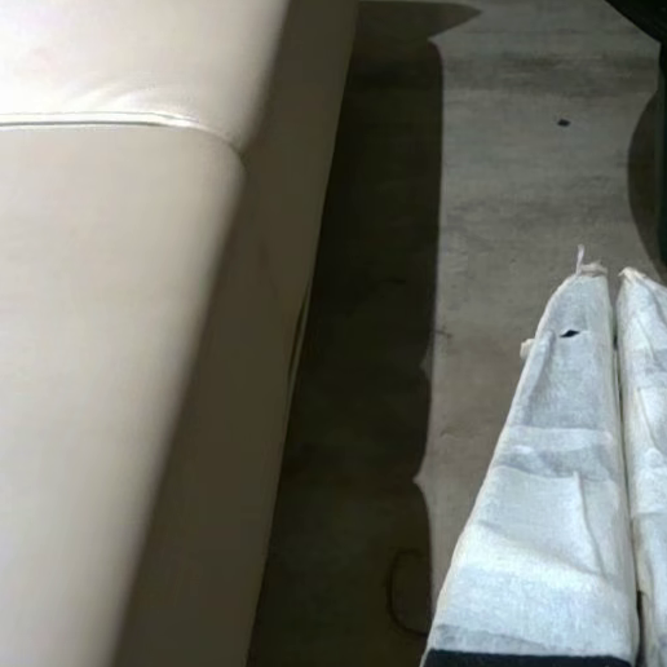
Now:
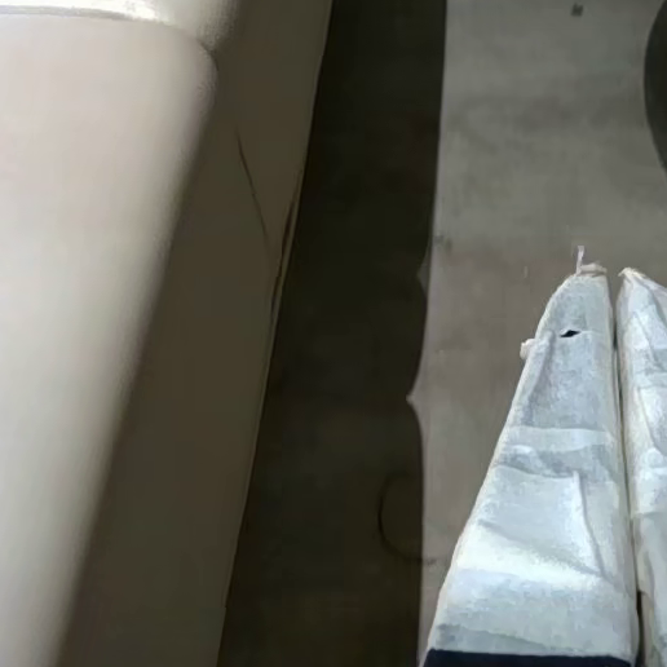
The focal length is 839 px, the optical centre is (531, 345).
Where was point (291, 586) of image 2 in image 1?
[304, 665]
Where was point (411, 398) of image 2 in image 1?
[418, 479]
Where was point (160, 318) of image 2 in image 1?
[197, 378]
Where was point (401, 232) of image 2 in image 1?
[404, 325]
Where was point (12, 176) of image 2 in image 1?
[68, 258]
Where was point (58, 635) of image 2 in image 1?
[111, 650]
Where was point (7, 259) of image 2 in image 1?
[64, 327]
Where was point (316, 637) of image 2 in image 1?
out of view
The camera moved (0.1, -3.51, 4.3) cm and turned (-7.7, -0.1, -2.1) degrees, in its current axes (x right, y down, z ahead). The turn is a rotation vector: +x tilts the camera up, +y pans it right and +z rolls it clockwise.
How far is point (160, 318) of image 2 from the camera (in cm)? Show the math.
Same point in image 1: (197, 378)
Lens distortion: small
Corrected for the turn = (197, 378) rotated by (7.7, 0.1, 2.1) degrees = (198, 253)
Parallax in y = 253 - 318 = -65 px
Pixels from centre = 253 - 345 = -92 px
Depth = (focal length × move down - pixels from centre × move ahead) / parallax = (839 × (-3.51) - (-92) × 4.3) / (-65) = (-2944.89 - (-395.6)) / (-65) = -2549.29 / (-65) = 39.2 cm
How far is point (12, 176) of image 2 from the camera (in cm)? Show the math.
Same point in image 1: (68, 258)
Lens distortion: small
Corrected for the turn = (68, 258) rotated by (7.7, 0.1, 2.1) degrees = (64, 124)
Parallax in x = 64 - 12 = 52 px
Pixels from centre = 64 - 531 = -467 px
Depth = (focal length × move right - pixels from centre × move ahead) / parallax = (839 × 0.1 - (-467) × 4.3) / 52 = (83.9 - (-2008.1)) / 52 = 2092 / 52 = 40.2 cm
